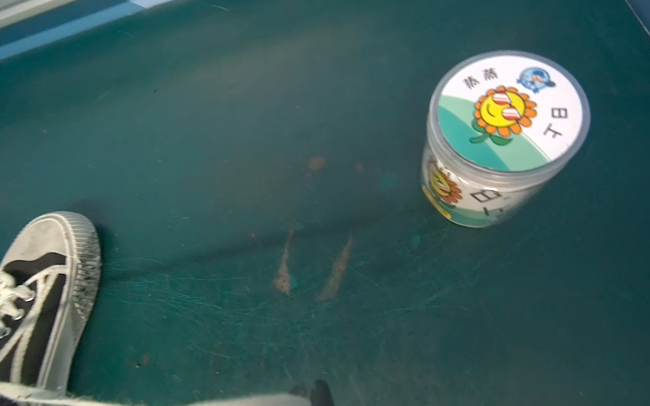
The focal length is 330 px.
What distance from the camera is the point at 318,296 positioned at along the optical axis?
10.58 inches

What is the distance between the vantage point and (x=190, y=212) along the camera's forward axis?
318 millimetres

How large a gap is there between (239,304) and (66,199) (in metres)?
0.246

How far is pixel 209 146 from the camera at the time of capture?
0.344 metres

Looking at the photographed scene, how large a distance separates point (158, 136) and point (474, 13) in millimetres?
354

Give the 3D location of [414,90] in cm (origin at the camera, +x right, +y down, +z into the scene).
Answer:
(8.4, -10.0, 32.6)

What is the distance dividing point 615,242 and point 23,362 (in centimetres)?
44.7

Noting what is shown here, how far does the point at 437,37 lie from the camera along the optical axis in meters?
0.344

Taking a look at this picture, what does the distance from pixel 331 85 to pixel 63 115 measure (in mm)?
347

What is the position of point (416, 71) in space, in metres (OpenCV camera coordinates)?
(0.088, -0.120, 0.334)

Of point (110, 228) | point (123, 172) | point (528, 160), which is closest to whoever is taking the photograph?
point (528, 160)

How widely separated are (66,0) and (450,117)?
45.7 centimetres

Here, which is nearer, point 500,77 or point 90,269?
point 500,77

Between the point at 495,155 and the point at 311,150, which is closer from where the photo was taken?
the point at 495,155

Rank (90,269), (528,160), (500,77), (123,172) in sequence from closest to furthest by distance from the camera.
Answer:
1. (528,160)
2. (500,77)
3. (90,269)
4. (123,172)

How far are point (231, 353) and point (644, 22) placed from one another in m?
0.443

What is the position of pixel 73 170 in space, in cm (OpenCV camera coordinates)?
(-29.5, -3.6, 36.7)

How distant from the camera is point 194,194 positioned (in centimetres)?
32.6

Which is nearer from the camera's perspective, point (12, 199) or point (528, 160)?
point (528, 160)

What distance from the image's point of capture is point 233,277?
11.28 inches

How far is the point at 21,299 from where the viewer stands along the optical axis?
0.260 meters

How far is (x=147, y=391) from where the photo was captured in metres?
0.262

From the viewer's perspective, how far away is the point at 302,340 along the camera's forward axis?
10.16 inches
